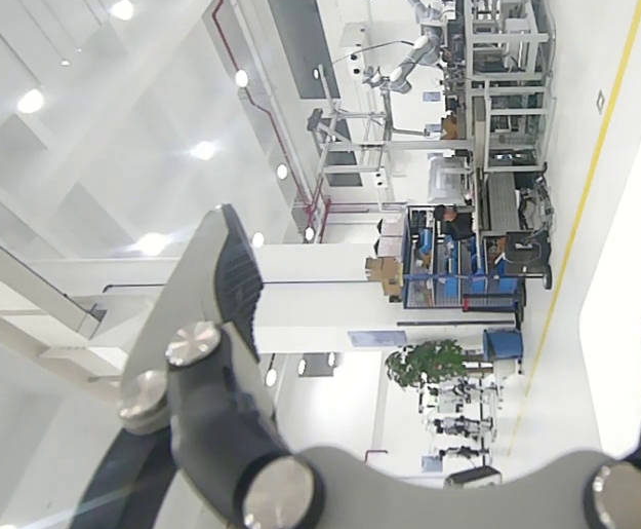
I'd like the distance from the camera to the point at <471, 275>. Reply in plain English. About 5.37m.
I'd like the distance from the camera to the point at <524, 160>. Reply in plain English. About 4.41m.
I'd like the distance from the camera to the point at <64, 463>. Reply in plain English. About 5.60m.
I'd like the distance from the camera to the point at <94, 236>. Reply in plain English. About 5.36m.
